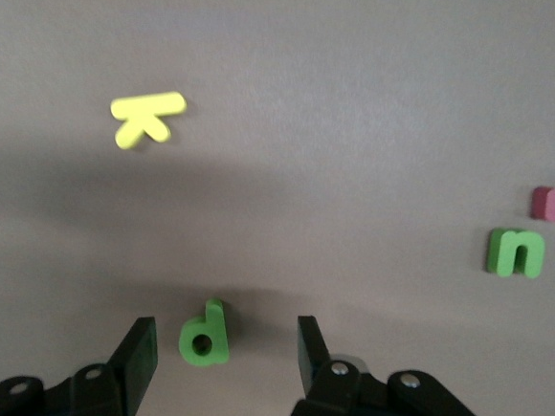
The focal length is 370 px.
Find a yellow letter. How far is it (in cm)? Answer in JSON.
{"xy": [146, 118], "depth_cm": 16.7}
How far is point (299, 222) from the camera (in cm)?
18.4
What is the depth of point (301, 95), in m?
0.176
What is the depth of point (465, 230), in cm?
18.7
